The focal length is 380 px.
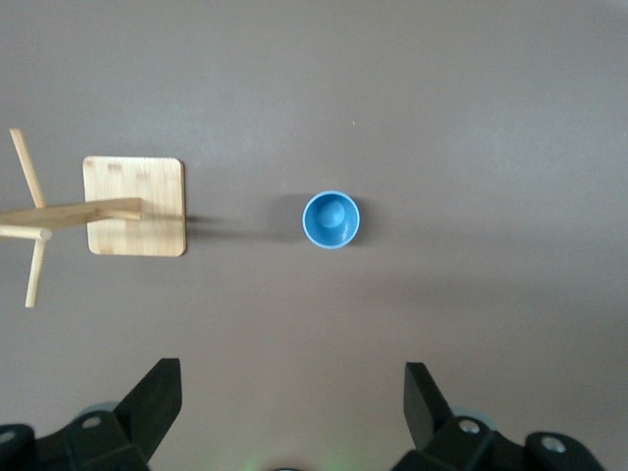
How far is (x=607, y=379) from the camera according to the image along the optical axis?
673mm

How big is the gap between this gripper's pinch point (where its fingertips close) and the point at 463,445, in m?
0.08

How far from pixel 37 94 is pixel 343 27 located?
1.625 ft

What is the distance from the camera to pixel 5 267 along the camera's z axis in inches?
25.48

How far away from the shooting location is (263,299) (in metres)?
0.65

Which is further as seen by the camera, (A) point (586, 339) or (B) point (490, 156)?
(A) point (586, 339)

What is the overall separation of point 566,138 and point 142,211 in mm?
696

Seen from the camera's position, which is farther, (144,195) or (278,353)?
(278,353)

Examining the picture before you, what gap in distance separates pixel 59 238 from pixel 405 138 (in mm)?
600

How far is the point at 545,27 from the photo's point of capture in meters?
0.58

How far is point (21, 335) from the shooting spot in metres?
0.67

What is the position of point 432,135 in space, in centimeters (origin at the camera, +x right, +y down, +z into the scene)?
(18.4, -16.6, 60.7)

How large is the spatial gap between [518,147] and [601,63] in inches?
6.83

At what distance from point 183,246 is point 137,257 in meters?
0.09

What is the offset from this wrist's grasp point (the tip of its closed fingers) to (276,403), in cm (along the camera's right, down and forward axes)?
(-6.3, 23.4, 51.9)

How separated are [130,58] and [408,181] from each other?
1.579 feet

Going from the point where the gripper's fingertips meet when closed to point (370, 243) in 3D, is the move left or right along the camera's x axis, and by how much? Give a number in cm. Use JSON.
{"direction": "right", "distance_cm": 9.9}

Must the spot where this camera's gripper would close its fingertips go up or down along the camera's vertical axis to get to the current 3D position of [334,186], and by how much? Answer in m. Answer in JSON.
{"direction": "up", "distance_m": 0.148}

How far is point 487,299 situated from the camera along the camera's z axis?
25.59 inches

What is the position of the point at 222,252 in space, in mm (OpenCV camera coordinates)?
(-159, 22, 639)

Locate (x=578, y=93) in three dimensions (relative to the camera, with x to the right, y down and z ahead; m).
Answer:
(0.413, -0.231, 0.595)

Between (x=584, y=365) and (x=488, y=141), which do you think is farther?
(x=584, y=365)

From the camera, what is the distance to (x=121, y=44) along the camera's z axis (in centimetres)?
58.7

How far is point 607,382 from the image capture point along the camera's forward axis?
674 millimetres

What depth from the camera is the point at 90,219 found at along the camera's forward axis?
477 mm
